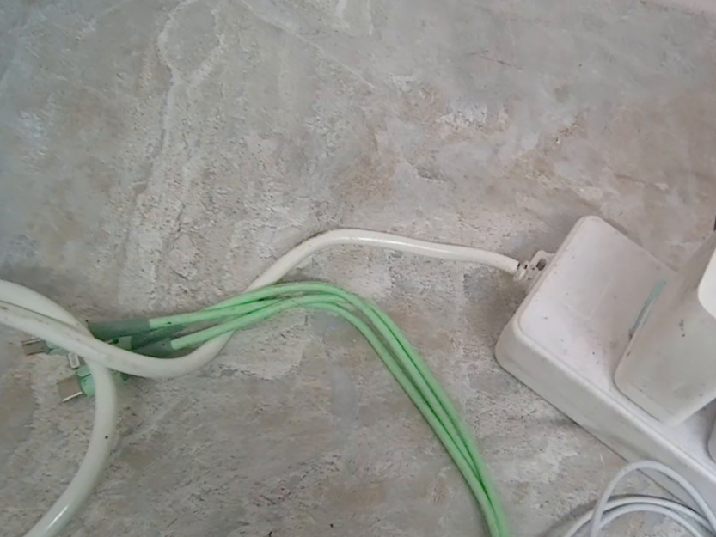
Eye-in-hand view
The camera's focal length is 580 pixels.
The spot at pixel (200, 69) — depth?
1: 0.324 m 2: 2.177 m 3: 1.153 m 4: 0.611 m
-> 1
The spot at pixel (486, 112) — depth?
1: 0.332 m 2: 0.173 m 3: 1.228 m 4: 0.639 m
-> 1
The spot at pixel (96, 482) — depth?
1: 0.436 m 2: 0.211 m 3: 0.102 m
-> 2
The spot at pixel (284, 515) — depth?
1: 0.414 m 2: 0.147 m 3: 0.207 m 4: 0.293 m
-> 3
